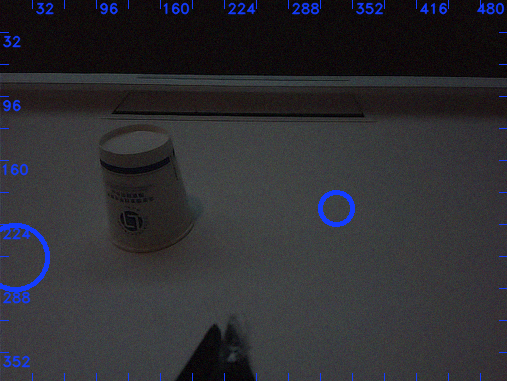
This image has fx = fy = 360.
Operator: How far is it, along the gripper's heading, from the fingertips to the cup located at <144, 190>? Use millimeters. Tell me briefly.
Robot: 172 mm ahead.
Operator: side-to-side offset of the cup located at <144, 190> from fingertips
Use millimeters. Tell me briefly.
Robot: From here, 82 mm to the left.
